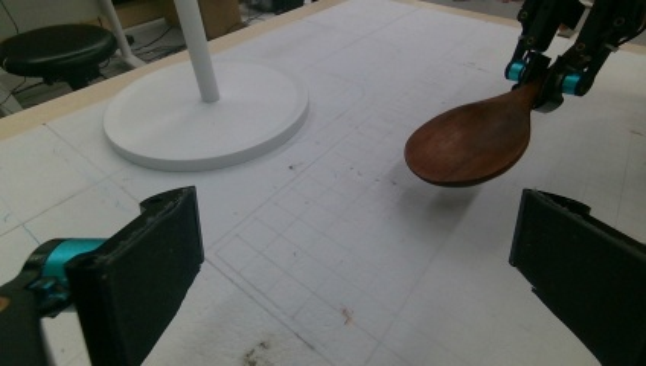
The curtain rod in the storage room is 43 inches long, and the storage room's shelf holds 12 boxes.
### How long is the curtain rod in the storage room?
43 inches

### What's the depth of the spoon near column 468, row 141 in this frame, in inches?
9.1 inches.

### What depth would a depth sensor at the camera report for pixel column 434, row 147, in inches?
9.4 inches.

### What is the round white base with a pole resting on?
The white tabletop.

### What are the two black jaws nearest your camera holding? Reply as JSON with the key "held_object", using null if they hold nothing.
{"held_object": null}

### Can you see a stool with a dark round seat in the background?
Yes, at the upper left.

### How far into the scene is pixel column 623, row 107, counting from the camera, in inches?
14.5 inches.

